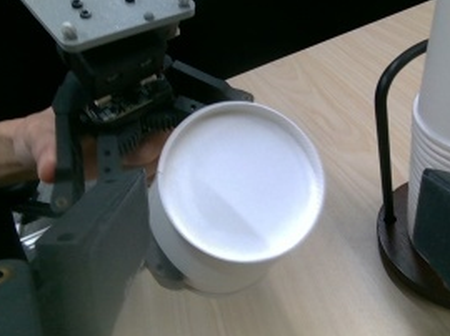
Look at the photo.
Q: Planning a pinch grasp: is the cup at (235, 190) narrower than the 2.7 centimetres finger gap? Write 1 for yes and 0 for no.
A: 0
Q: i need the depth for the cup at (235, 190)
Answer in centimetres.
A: 11.6 centimetres
